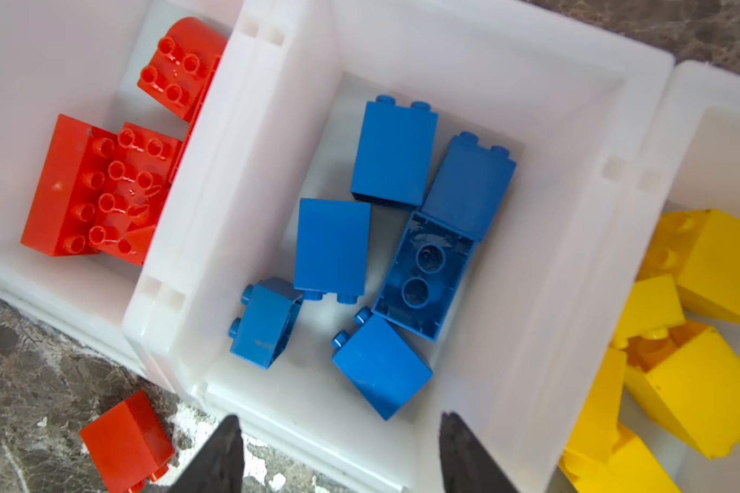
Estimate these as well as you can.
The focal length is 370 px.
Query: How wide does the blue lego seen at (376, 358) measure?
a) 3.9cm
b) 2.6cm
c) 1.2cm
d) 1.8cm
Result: a
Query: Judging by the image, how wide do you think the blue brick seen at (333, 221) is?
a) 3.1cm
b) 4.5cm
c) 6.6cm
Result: a
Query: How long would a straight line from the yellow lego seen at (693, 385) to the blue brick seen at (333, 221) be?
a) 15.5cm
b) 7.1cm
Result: a
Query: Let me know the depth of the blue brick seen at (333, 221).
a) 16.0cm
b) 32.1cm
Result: a
